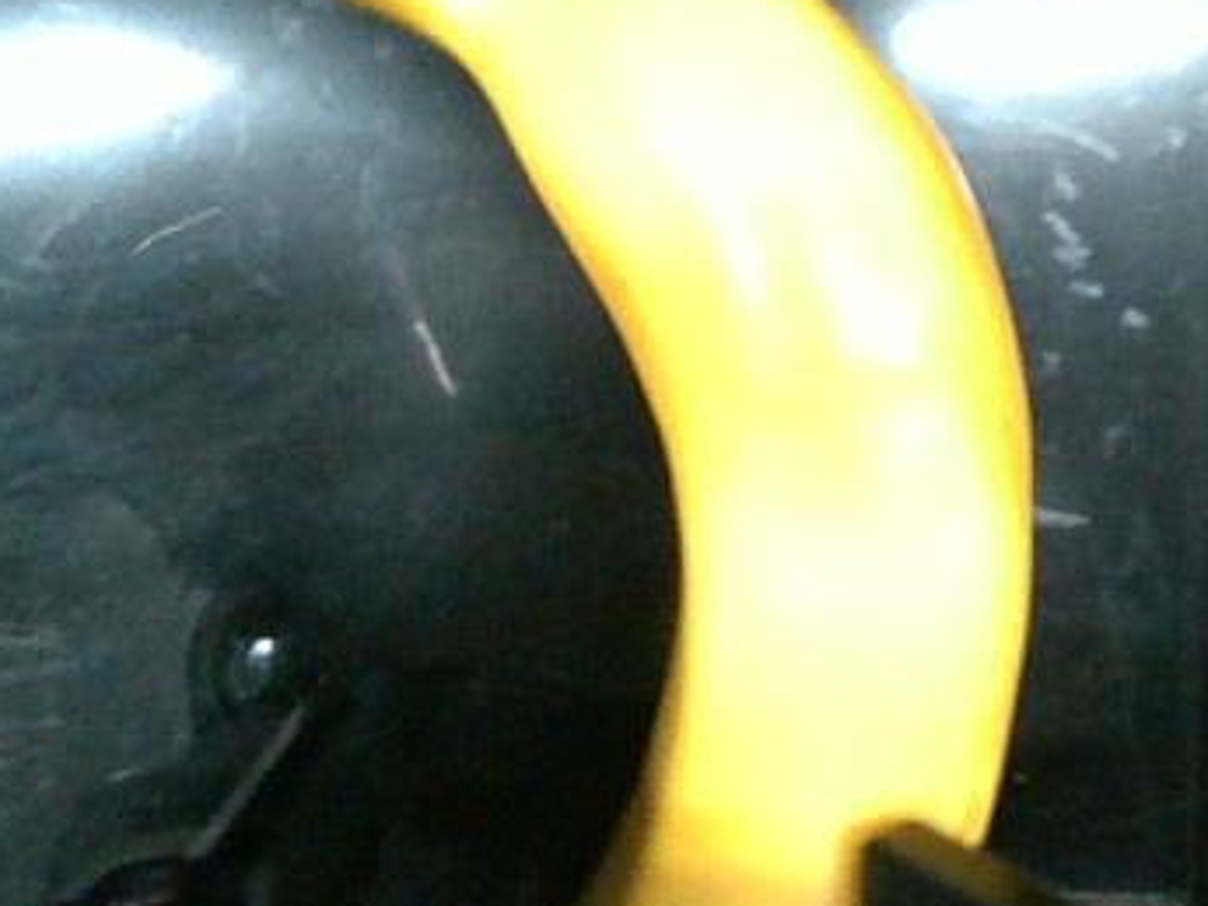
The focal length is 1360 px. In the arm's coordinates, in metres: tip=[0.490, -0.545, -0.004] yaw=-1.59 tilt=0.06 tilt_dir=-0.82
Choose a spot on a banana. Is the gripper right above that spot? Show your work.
Banana: at (768, 218)
Where the gripper would land: (636, 814)
Gap right in the image ≈ 0.014 m
Gap up in the image ≈ 0.071 m
Image right, in the arm's axes = (cos(yaw), sin(yaw)) = (cos(-1.59), sin(-1.59)) = (-0.019, -1.000)
Image up, in the arm's axes = (-sin(yaw), cos(yaw)) = (1.000, -0.019)
Move = gap right × image right + gap up × image up = 0.014 × (-0.019, -1.000) + 0.071 × (1.000, -0.019) = (0.071, -0.015) m
Target = tip + move = (0.490, -0.545) + (0.071, -0.015) = (0.561, -0.560) m
Length of the move = √(0.071² + (-0.015)²) = 0.073 m
Lined up (within 0.02 m)? 0.073 ≥ 0.02, so no
